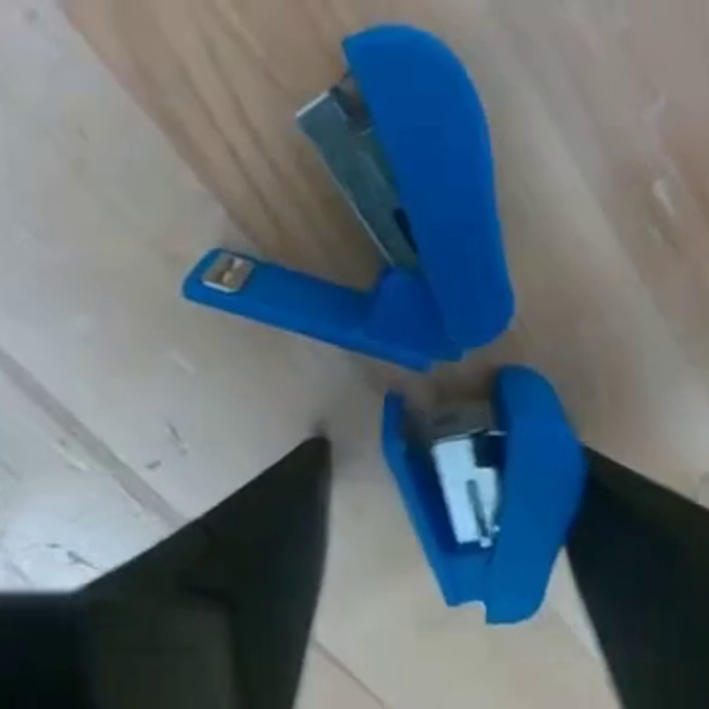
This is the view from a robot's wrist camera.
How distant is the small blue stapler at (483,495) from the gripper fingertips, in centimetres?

1.7 centimetres

